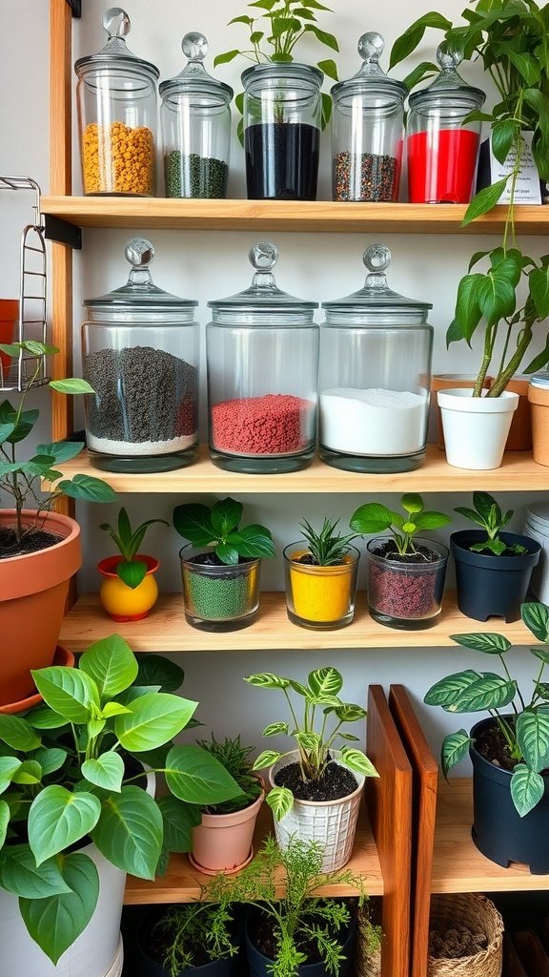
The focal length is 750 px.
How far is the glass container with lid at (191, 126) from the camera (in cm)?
116.8
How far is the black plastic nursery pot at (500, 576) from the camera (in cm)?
131.2
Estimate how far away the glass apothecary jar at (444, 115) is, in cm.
117.5
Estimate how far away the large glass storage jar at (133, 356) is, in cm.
119.0
